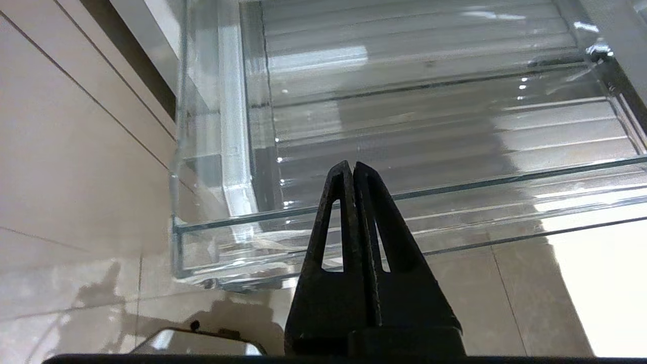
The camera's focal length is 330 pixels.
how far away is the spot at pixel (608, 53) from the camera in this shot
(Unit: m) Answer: 0.377 meters
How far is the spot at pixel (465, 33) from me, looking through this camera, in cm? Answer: 38.0 centimeters
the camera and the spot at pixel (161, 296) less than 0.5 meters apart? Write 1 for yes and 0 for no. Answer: 0
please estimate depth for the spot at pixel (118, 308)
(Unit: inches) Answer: 43.8 inches
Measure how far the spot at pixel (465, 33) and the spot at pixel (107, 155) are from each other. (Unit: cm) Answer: 50.6 centimeters
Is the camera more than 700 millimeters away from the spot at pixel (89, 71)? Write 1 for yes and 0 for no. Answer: 0
